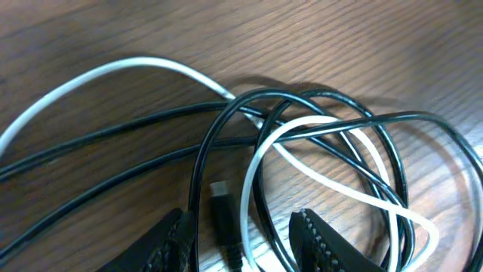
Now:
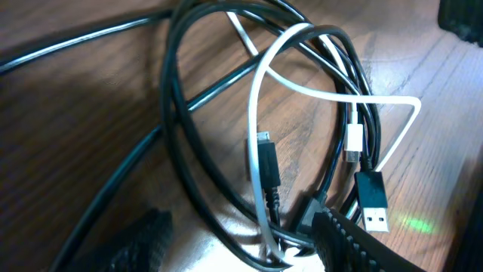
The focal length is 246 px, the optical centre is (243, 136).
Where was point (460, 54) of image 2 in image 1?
out of view
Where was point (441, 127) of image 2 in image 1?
out of view
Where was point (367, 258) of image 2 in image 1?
on the gripper
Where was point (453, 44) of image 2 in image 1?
out of view
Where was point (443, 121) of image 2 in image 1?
out of view
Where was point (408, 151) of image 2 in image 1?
out of view
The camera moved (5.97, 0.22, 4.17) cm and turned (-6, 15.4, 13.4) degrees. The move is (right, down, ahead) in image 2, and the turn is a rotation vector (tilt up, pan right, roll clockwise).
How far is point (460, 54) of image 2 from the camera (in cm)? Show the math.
In image 1: out of view, so can't triangulate
Depth ≈ 24.7 cm
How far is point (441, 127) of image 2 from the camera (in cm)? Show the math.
In image 1: out of view, so can't triangulate
Depth ≈ 22.0 cm
